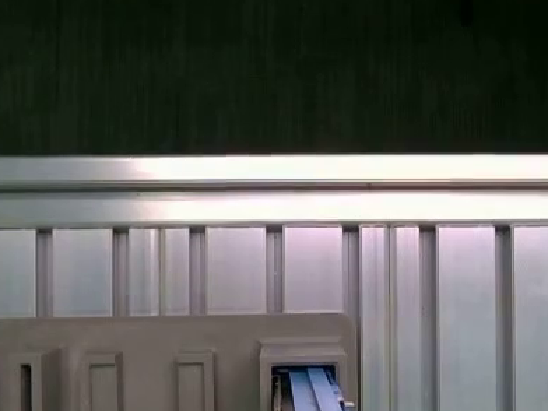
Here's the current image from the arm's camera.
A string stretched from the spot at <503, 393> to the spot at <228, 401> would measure 0.142 meters.
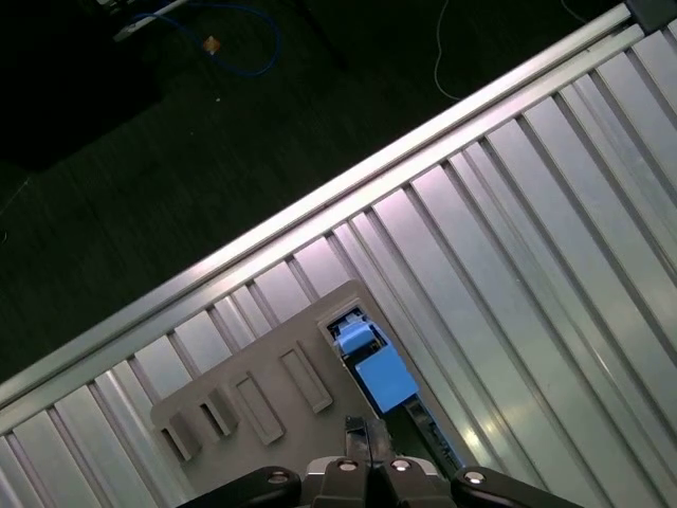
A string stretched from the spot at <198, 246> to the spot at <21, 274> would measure 0.496 meters.
